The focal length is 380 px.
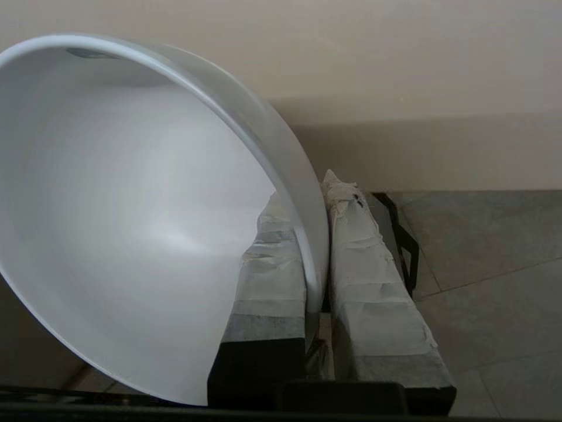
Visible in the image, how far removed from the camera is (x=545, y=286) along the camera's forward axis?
43.89 inches

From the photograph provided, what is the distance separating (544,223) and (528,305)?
280 mm

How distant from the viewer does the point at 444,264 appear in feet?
3.845

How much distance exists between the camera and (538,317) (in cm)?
116.0

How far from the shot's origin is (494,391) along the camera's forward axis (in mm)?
1316

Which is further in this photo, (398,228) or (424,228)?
(424,228)

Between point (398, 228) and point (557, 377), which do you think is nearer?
point (398, 228)

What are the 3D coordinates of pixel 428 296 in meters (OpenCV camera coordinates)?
(0.485, 0.281, 1.233)

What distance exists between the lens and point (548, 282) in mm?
1108

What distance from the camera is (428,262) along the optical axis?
3.888 feet

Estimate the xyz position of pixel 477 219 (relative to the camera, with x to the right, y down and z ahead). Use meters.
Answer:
(0.572, 0.025, 1.089)

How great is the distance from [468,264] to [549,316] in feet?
0.997

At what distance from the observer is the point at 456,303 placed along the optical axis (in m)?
1.215

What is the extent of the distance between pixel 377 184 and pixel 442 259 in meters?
1.037

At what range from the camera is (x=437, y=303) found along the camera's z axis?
4.047 feet

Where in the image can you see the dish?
(112, 234)

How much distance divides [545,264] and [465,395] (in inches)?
22.96
